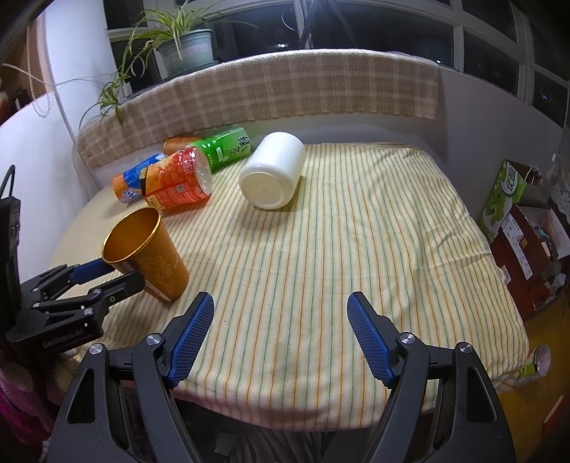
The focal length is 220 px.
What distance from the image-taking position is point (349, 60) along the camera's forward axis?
27.5cm

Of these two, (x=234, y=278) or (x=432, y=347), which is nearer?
(x=432, y=347)

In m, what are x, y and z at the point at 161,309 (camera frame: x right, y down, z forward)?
(-0.128, 0.078, 0.200)

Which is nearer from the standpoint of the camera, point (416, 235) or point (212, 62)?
point (416, 235)

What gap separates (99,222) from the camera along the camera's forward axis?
0.35 metres

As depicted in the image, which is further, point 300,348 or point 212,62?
point 212,62

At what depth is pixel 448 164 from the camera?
1.311ft

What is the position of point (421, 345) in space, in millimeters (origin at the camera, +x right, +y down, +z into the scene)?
(54, 42, 63)

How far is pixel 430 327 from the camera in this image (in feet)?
0.48

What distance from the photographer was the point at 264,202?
0.27 meters

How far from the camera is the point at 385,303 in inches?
6.66

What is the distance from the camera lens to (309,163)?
34.7cm

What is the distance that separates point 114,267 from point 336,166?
1.062 feet

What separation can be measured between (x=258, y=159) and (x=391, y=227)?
172mm

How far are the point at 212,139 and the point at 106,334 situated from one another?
347mm

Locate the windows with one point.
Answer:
(392, 21)

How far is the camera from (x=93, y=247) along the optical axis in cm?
29.6

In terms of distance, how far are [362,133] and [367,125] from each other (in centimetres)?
1.8
